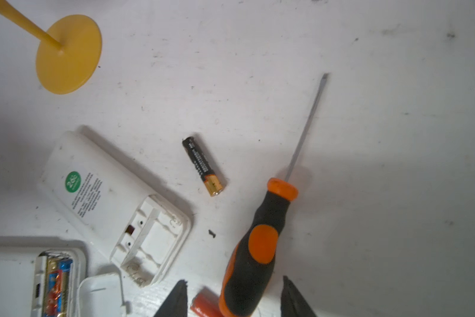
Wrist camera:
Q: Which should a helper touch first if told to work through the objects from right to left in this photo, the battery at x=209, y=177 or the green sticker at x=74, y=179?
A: the battery
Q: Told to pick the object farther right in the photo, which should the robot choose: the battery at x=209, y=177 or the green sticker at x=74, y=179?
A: the battery
